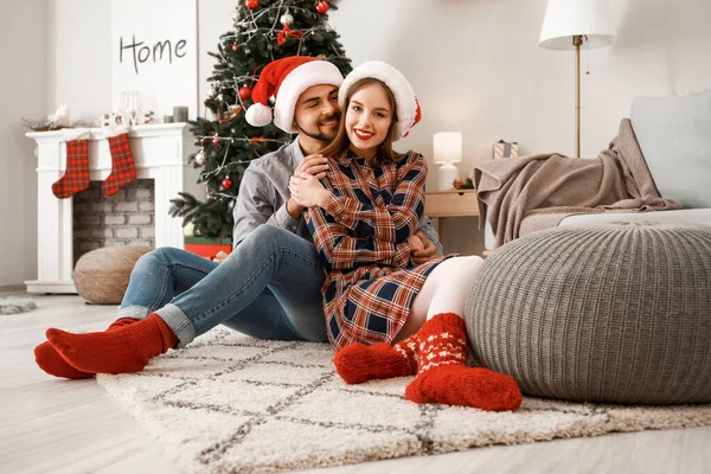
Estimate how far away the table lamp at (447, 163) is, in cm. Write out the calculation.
Edge pixels: (447, 131), (447, 190)
True size: about 35.1 cm
Size in pixels = 190 - 131 = 59 px
Focal length: about 720 px
Distance = focal length * true size / size in pixels = 720 * 35.1 / 59 = 428.3 cm
